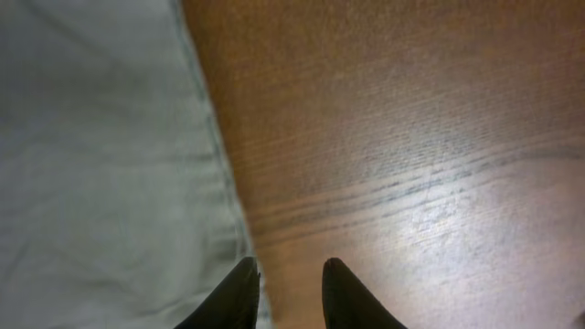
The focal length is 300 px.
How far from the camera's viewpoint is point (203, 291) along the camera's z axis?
0.199 m

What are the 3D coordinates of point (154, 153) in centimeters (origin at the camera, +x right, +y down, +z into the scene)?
(-7.6, -0.5, 16.6)

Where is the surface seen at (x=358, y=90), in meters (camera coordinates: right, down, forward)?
(0.038, -0.041, 0.166)

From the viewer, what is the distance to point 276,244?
0.192m

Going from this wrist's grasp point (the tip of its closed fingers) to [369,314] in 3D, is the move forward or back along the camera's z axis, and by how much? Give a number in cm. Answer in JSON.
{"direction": "back", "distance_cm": 3.6}

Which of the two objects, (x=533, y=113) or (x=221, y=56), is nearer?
(x=221, y=56)

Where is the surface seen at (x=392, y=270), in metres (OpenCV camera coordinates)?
(0.073, 0.076, 0.209)

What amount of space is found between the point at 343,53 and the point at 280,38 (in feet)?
0.113

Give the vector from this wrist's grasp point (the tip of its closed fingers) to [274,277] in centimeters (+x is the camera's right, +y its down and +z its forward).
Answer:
(-1.0, 4.2, 10.6)

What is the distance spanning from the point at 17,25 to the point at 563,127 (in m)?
0.309

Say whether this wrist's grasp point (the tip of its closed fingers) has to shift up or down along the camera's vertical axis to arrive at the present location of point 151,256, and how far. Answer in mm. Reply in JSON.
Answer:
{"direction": "down", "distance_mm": 24}

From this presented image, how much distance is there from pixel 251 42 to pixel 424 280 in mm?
199

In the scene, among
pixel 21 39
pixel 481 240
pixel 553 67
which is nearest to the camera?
pixel 21 39

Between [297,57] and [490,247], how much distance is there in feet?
0.626

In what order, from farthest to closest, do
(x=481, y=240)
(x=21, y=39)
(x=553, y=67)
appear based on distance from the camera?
(x=481, y=240) > (x=553, y=67) > (x=21, y=39)

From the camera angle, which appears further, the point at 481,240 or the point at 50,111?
the point at 481,240

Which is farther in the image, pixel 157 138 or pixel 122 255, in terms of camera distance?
pixel 122 255

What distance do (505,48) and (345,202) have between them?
0.126m

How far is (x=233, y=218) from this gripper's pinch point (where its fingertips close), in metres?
0.095

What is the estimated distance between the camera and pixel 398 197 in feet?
0.624

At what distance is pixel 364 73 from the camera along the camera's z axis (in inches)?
6.41

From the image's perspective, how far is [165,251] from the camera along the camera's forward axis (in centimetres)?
18.6

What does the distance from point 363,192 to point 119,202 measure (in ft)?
0.482

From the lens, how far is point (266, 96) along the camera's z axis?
161mm

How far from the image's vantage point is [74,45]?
0.475 ft

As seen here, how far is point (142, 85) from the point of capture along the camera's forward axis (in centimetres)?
15.4

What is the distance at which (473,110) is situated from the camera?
0.176m
